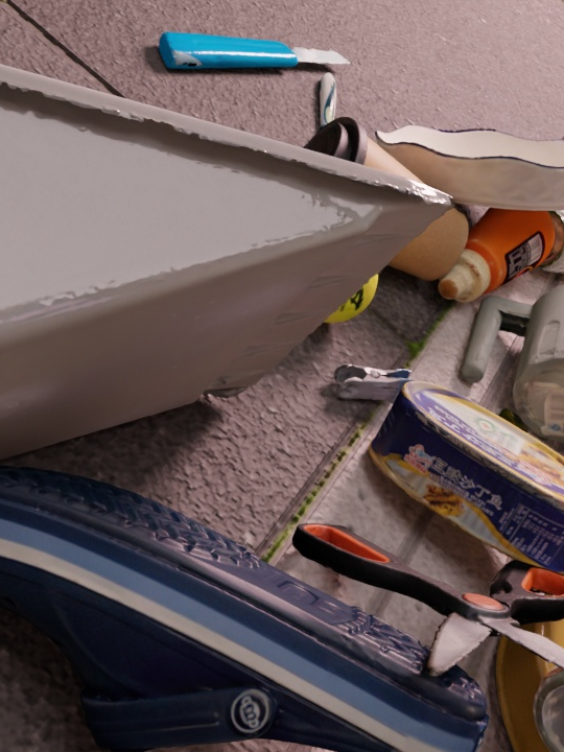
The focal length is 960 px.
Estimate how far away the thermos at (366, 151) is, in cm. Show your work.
Edge pixels: (309, 139), (455, 264)
True size parallel to the image plane ≈ 14.3 cm
Size in the image = √((455 − 309)² + (264 − 139)²) = 192 px
Distance from the camera = focal length × true size ÷ size in the image = 960 × 14.3 ÷ 192 = 71.5 cm
